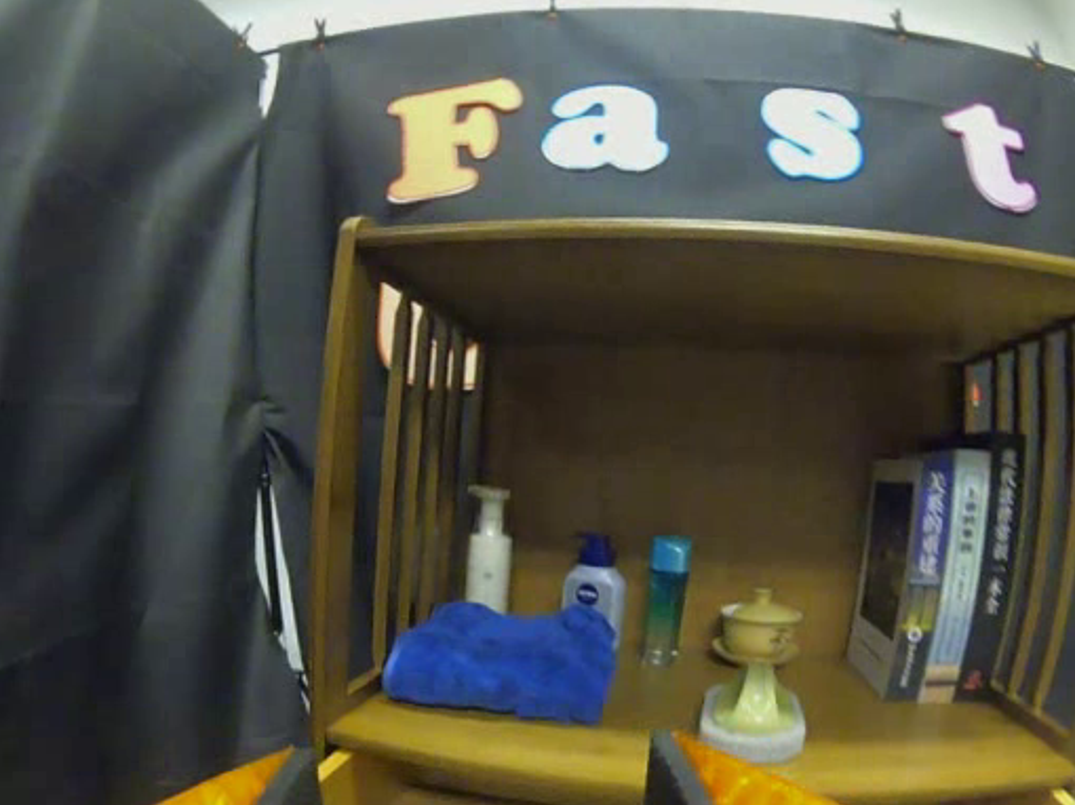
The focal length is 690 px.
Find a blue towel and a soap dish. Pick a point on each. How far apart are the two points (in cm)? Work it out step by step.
Blue towel: at (519, 664), depth ≈ 48.8 cm
Soap dish: at (764, 749), depth ≈ 40.6 cm
Gap across the image ≈ 17.2 cm
Depth gap = 48.8 - 40.6 = 8.2 cm
Distance = √(gap across the image² + depth gap²) = √(17.2² + 8.2²) = 19.1 cm
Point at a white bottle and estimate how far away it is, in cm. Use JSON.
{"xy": [492, 553], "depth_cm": 70.7}
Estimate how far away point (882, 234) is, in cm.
37.4
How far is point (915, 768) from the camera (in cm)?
37.9
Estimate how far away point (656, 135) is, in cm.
124.1
